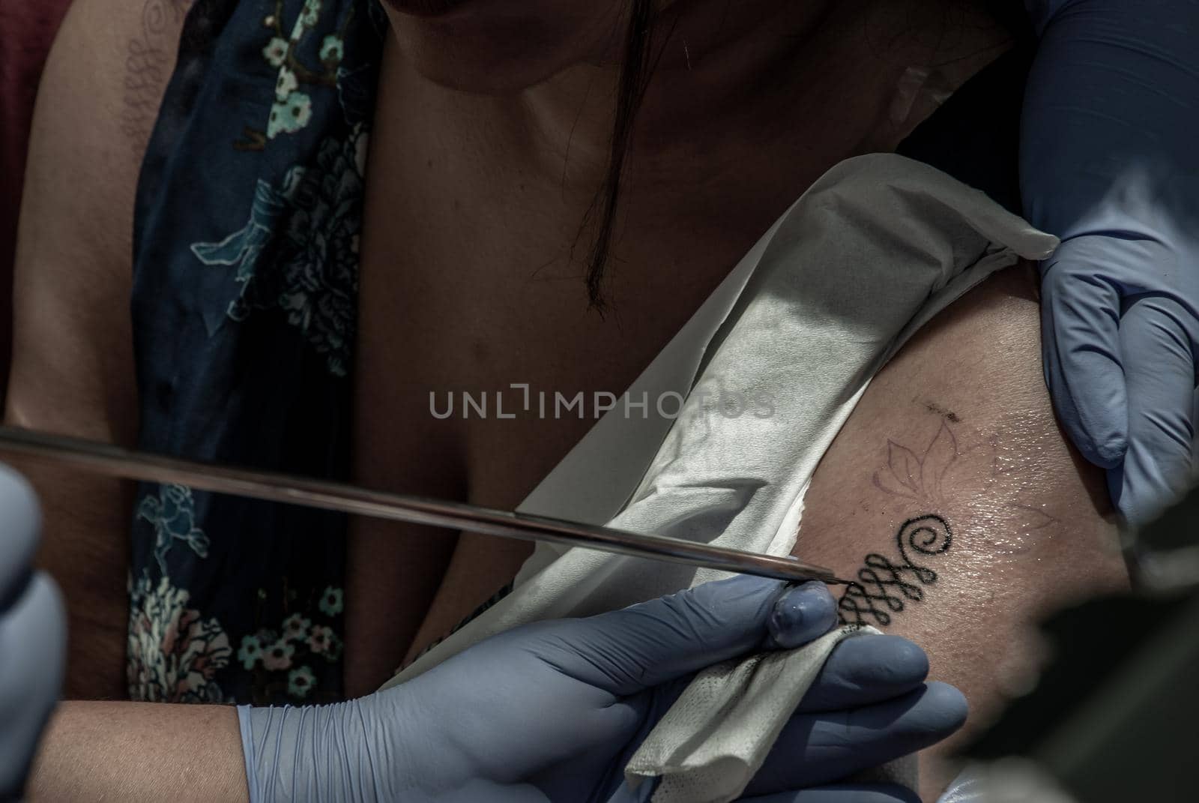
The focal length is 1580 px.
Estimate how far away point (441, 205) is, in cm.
52.2
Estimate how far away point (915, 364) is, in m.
0.422
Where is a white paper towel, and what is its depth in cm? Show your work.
Position in the image: (785, 365)
Opposite edges: (393, 682), (944, 178)
Span in the image = √((944 - 393)² + (682 - 178)²) = 747 px
True span ≈ 20.0 cm
Distance from the camera = focal length · true span / span in the image = 1580 · 20.0 / 747 = 42.3 cm
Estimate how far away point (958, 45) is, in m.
0.449
